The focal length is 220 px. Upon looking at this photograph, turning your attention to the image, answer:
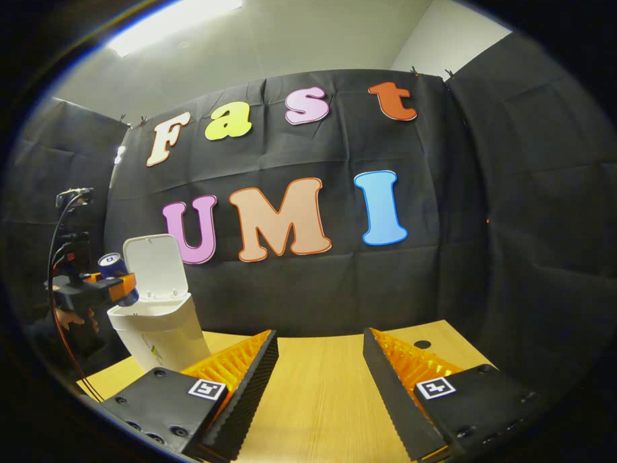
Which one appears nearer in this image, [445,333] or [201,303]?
[445,333]

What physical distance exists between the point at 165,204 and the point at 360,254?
0.872 m

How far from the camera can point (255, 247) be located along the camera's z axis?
782 mm

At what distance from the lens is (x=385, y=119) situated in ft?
2.572

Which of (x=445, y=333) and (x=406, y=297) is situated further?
(x=406, y=297)

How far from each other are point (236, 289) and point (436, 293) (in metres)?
0.746

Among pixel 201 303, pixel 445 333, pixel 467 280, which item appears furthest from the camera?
pixel 201 303

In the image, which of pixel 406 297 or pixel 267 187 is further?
pixel 267 187

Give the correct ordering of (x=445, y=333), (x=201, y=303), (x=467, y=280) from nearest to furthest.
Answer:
(x=445, y=333) → (x=467, y=280) → (x=201, y=303)

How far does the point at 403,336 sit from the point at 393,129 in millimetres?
882

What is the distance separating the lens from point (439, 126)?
0.763 m

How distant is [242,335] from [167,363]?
0.480 metres

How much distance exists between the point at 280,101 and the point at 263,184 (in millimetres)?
490

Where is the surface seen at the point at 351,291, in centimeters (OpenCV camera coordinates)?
(14.8, 22.8, 72.3)

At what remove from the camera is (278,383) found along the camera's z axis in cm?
42.3

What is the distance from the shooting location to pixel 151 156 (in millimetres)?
915

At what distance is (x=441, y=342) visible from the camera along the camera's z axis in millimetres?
493

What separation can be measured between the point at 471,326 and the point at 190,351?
983mm

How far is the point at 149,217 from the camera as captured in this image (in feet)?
2.831

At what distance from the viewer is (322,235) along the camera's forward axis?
29.62 inches

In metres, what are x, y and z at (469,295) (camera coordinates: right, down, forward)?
(0.628, 0.262, 0.660)

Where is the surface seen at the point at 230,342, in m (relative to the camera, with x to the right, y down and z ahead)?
(-0.295, 0.455, 0.683)

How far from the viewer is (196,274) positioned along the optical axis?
0.808 metres
